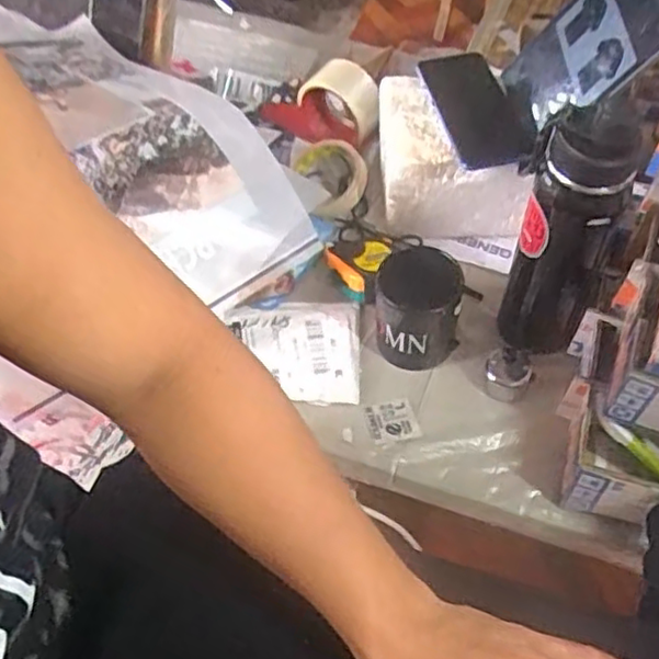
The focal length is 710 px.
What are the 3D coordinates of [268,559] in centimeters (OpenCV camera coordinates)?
(-3.6, 13.8, 42.4)

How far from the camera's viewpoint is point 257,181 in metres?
0.714

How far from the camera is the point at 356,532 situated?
0.419 meters

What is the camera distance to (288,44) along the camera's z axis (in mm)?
1039

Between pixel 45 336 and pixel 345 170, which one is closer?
pixel 45 336

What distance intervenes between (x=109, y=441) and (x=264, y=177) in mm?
298

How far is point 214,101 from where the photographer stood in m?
0.733

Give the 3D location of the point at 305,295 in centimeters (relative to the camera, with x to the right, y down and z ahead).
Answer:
(-2.5, -3.6, 79.6)

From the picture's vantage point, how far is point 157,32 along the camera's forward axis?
85.1 centimetres

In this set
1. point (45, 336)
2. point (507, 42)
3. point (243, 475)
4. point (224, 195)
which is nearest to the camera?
point (45, 336)

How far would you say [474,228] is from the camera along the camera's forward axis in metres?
0.827

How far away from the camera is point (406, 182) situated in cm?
77.4

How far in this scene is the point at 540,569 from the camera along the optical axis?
0.665m

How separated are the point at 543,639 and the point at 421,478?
0.867 ft

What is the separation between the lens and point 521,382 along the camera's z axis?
0.697 meters

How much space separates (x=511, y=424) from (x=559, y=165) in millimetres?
264

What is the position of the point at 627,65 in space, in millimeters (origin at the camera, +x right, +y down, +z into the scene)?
(283, -250, 666)

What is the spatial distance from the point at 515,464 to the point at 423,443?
0.091 m

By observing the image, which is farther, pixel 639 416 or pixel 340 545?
pixel 639 416

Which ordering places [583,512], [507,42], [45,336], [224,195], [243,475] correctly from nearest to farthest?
[45,336], [243,475], [583,512], [224,195], [507,42]

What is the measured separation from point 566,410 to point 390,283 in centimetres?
21.3

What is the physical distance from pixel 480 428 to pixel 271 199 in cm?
30.8

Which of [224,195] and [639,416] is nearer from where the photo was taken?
[639,416]
